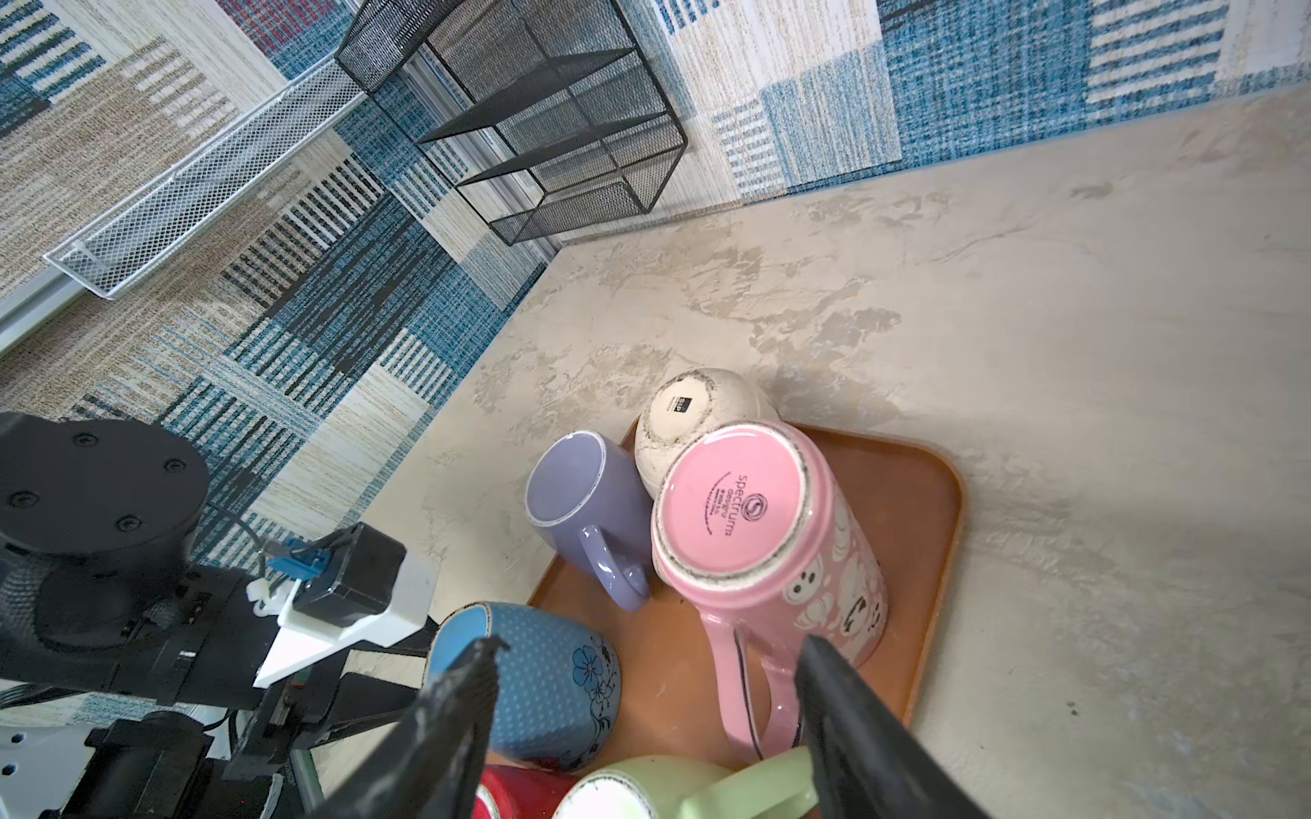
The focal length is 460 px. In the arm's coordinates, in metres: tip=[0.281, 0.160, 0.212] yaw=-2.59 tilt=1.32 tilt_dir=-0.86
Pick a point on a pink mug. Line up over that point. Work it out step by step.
Pink mug: at (738, 510)
Going straight down, the gripper lands at: (866, 803)
Offset right in the picture ≈ 0.000 m
Offset up in the picture ≈ 0.081 m
Picture right, in the arm's axes = (cos(yaw), sin(yaw)) = (cos(-2.59), sin(-2.59)) = (-0.852, -0.524)
Picture up, in the arm's axes = (-sin(yaw), cos(yaw)) = (0.524, -0.852)
Move = offset right × picture right + offset up × picture up = 0.000 × (-0.852, -0.524) + 0.081 × (0.524, -0.852) = (0.042, -0.069) m
New position = tip + move = (0.281, 0.160) + (0.042, -0.069) = (0.323, 0.091) m
Distance to move = √(0.042² + (-0.069)²) = 0.081 m
Already lined up (within 0.02 m)? 0.081 ≥ 0.02, so no
